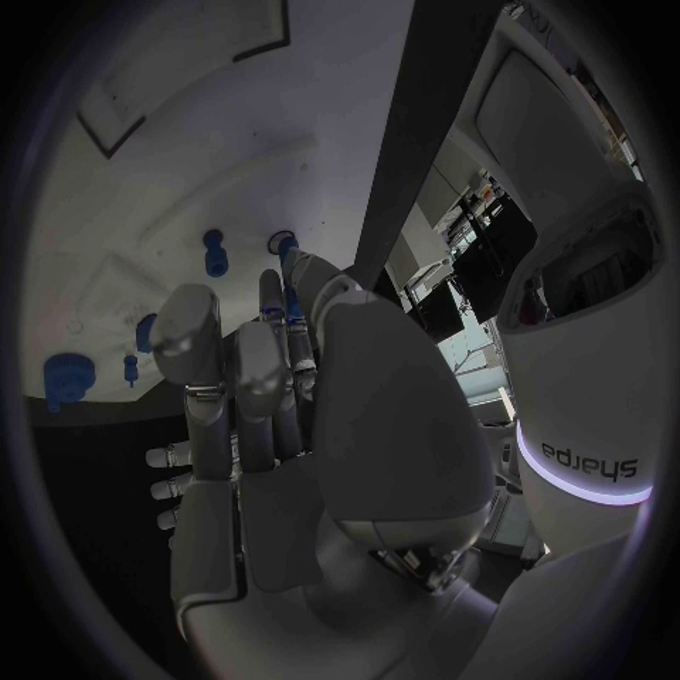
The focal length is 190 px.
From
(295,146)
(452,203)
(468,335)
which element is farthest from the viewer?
(468,335)

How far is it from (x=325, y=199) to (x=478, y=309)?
3.917 ft

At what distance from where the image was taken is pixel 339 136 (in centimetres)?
8.8

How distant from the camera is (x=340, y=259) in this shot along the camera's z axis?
22.4 cm

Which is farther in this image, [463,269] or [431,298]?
[431,298]

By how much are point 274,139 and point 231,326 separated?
0.180 meters

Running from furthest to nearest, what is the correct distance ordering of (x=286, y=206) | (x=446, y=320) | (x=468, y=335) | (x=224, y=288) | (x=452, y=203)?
1. (x=468, y=335)
2. (x=446, y=320)
3. (x=452, y=203)
4. (x=224, y=288)
5. (x=286, y=206)

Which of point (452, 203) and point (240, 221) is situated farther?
point (452, 203)

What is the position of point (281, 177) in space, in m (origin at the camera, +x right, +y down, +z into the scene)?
(-0.031, -0.073, 0.090)

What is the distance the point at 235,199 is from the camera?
85mm

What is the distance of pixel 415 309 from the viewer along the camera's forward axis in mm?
1471

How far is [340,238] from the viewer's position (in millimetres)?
185

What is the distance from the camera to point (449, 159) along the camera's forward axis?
0.699 meters

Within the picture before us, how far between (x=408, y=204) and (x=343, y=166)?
12.5cm

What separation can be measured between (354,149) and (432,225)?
1.050 m

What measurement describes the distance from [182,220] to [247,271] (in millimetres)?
69

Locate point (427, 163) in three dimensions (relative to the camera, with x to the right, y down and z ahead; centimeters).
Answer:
(9.0, -13.8, 14.4)

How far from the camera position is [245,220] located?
0.100 m

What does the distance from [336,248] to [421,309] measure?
1629 millimetres

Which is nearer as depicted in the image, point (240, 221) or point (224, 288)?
point (240, 221)

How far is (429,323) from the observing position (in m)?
1.566

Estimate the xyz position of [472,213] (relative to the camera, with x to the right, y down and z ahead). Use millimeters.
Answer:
(732, -540, 780)

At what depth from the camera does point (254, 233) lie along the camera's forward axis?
11.2 cm
